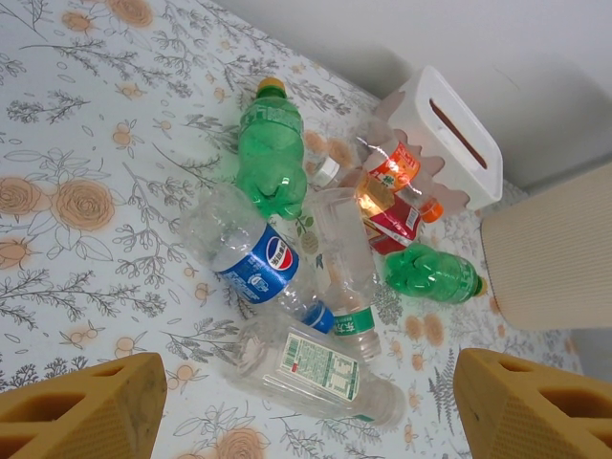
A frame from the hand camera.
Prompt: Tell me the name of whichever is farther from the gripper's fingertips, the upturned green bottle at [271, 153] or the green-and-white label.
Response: the upturned green bottle

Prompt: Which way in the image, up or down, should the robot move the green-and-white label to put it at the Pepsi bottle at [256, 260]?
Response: up

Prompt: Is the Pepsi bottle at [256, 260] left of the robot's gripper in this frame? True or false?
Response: true

